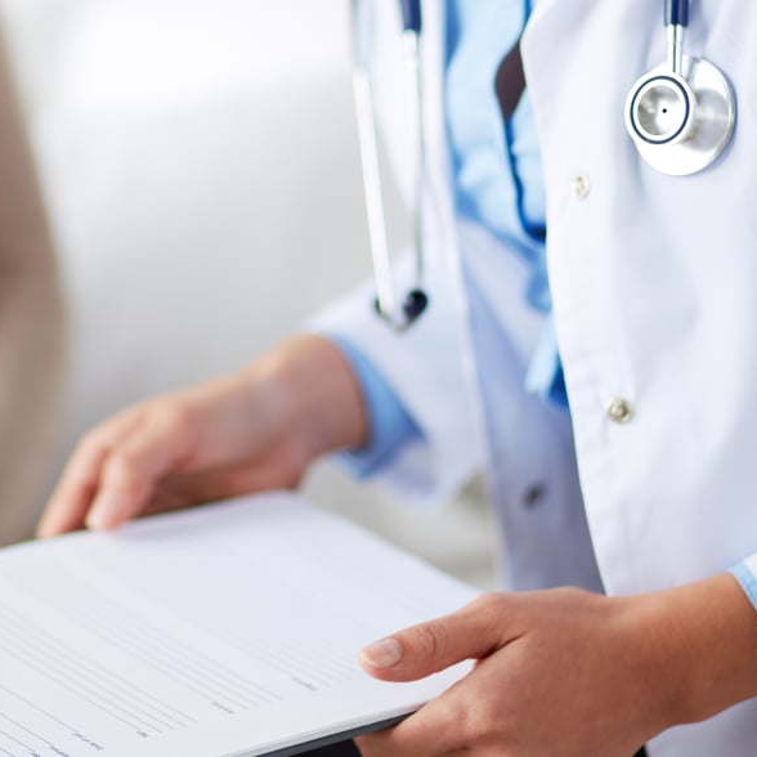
The camera is separated from the stethoscope ear tube at (367,101) by 106.2 cm.
The camera is separated from the stethoscope chest piece by 86.5 cm.
The camera is separated from the spot at pixel (85,621) by 90.1 cm.
